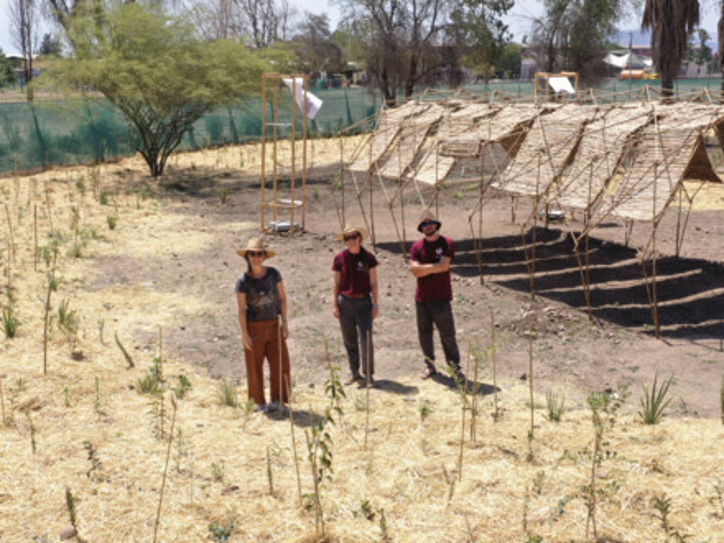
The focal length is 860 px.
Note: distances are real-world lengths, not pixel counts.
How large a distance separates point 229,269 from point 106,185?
912cm

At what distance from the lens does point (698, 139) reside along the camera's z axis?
31.0ft

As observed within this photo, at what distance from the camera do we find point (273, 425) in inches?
274

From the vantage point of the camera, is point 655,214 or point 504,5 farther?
point 504,5

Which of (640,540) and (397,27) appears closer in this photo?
(640,540)

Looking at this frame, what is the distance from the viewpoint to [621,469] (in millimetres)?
5818

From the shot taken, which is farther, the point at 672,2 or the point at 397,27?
the point at 397,27

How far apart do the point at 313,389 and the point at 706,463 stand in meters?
3.54

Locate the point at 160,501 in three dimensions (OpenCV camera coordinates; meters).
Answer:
(-1.21, 1.38, 5.15)

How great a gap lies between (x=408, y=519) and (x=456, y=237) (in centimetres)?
965

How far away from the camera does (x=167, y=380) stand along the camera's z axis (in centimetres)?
815

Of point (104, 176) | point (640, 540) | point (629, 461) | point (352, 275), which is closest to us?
point (640, 540)

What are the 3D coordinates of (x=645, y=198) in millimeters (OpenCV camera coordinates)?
(3246, -837, 9709)

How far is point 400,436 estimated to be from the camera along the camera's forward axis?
6667 millimetres

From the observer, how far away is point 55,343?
9.13 meters

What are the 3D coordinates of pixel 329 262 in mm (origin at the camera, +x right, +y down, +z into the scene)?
(-487, -138, 13163)

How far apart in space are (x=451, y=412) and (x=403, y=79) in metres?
30.3

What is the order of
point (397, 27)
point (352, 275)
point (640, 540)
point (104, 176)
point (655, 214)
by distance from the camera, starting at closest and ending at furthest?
point (640, 540) → point (352, 275) → point (655, 214) → point (104, 176) → point (397, 27)

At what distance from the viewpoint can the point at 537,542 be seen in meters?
4.69

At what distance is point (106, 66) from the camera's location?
2013 centimetres

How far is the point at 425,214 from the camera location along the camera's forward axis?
16.3m

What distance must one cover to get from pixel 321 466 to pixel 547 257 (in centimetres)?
778

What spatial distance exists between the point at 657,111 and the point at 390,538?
7.26m
